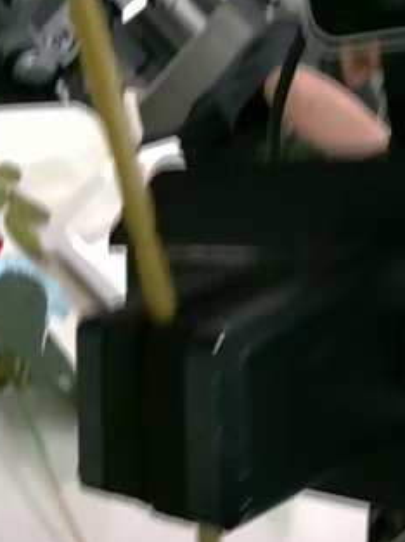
What's the camera depth reading for the surface at x=7, y=276? Give it in cm. Answer in JSON. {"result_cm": 49.3}
At what distance from the camera does the surface at x=265, y=501 appear? Give it in cm. Answer in JSON. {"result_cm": 7.7}
What's the camera depth reading for the surface at x=19, y=89? Give it in cm. Answer in JSON. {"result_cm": 240.5}
is the camera less than 90 centimeters away from the surface at x=45, y=25
Answer in JSON. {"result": false}
camera to the surface at x=32, y=296 distance pls
Give it in cm. Answer in JSON. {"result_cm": 50.8}
How much distance separates the camera from the surface at x=192, y=80? Give it in cm. Answer in JSON. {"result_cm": 164.3}
I want to know how far the surface at x=61, y=414 is from the camera. Give it in cm. Answer in JSON. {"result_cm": 59.7}
